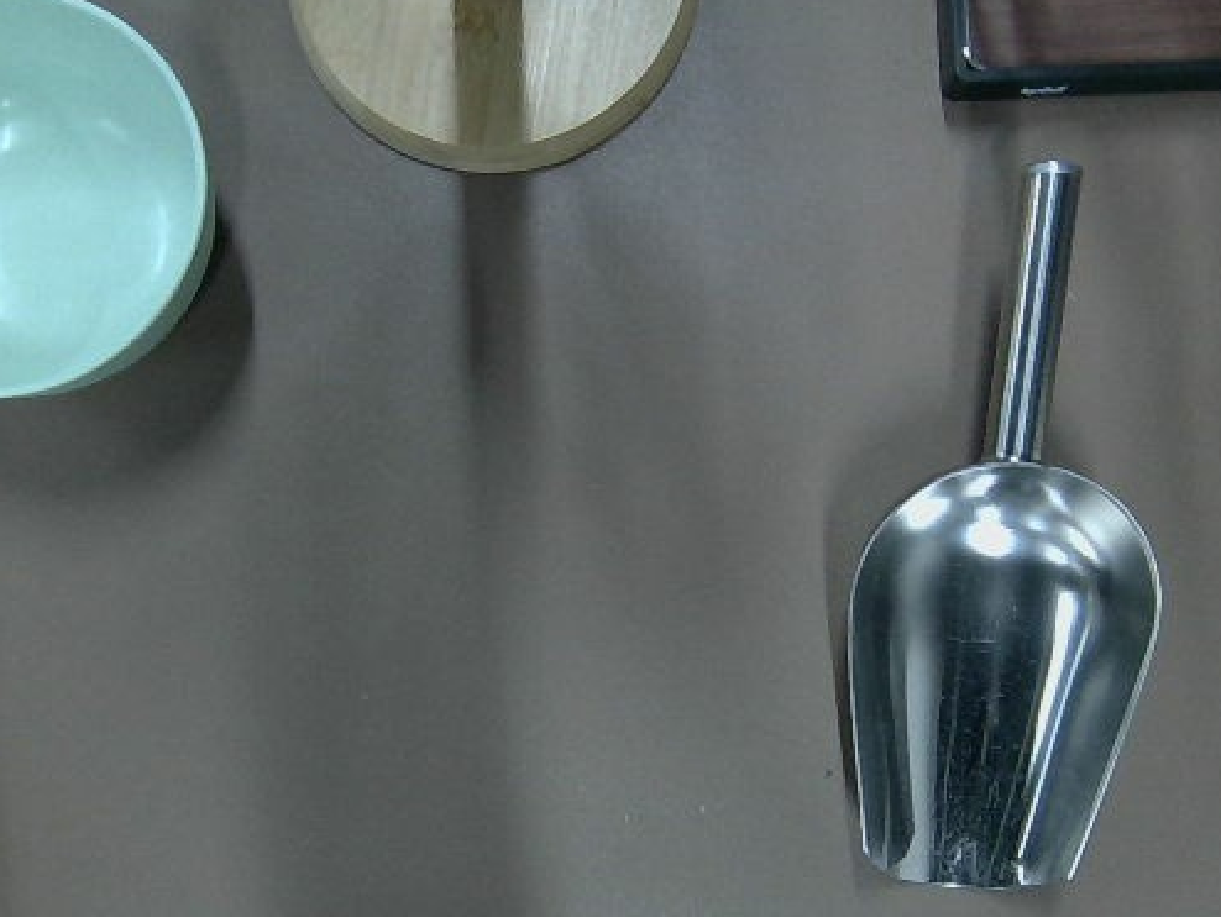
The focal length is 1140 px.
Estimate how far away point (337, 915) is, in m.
0.399
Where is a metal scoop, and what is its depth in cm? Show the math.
Position in the image: (1007, 601)
Edges: (914, 497), (1158, 578)
Span in the image = √((1158 − 914)² + (578 − 497)²) = 257 px
Physical span ≈ 7.9 cm
Distance = focal length × physical span / span in the image = 1140 × 7.9 / 257 = 35.0 cm
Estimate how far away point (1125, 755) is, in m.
0.394
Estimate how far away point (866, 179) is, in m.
0.410
